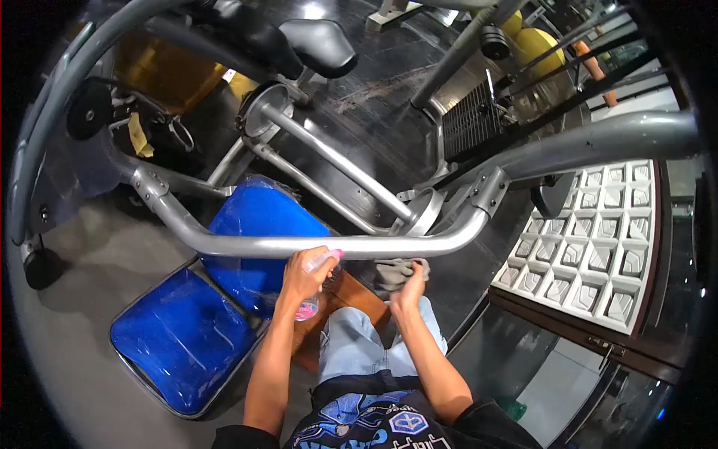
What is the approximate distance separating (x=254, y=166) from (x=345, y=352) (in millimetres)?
977

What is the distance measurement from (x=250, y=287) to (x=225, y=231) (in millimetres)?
196

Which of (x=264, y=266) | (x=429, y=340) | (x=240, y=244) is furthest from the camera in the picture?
(x=264, y=266)

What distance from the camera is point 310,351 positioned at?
32.76 inches

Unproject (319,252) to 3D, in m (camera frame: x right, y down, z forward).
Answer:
(-0.072, 0.041, 0.413)

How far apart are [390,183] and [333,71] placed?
24.76 inches

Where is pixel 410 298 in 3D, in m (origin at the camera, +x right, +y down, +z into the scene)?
(0.101, 0.134, 0.426)

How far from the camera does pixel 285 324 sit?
1.104 feet

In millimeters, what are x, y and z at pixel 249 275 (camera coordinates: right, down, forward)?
(-340, 141, 653)

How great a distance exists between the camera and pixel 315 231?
71.6 cm

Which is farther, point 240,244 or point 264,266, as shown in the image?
point 264,266

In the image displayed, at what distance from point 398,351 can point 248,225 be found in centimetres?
56.6

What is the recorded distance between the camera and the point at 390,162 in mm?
1164

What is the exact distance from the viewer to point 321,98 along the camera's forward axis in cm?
109.2

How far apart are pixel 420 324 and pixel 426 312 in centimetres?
32.9

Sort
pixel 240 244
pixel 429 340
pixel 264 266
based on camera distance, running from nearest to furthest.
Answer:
pixel 429 340, pixel 240 244, pixel 264 266

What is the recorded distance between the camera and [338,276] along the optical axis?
854mm

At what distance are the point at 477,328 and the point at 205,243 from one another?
168.8 centimetres

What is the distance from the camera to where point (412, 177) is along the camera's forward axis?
3.885 feet

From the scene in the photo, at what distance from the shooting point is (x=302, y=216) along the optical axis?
27.46 inches

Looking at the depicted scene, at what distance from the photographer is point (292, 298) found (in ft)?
1.173

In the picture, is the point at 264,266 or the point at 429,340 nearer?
the point at 429,340
